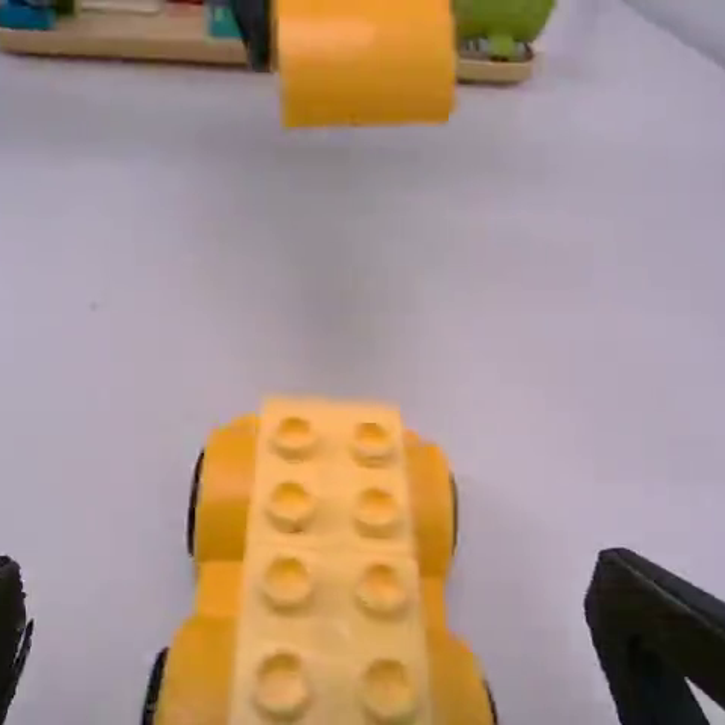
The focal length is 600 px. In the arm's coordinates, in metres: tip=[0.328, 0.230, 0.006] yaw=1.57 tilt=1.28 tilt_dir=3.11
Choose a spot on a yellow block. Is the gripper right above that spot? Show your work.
Yellow block: pixel (358, 61)
Going straight down, the gripper lands at: (304, 615)
Gap right in the image ≈ 0.004 m
Gap up in the image ≈ 0.071 m
Image right, in the arm's axes = (cos(yaw), sin(yaw)) = (cos(1.57), sin(1.57)) = (0.001, 1.000)
Image up, in the arm's axes = (-sin(yaw), cos(yaw)) = (-1.000, 0.001)
Move = gap right × image right + gap up × image up = 0.004 × (0.001, 1.000) + 0.071 × (-1.000, 0.001) = (-0.071, 0.004) m
New position = tip + move = (0.328, 0.230) + (-0.071, 0.004) = (0.257, 0.234) m
Length of the move = √((-0.071)² + 0.004²) = 0.071 m
Lined up (within 0.02 m)? 0.071 ≥ 0.02, so no
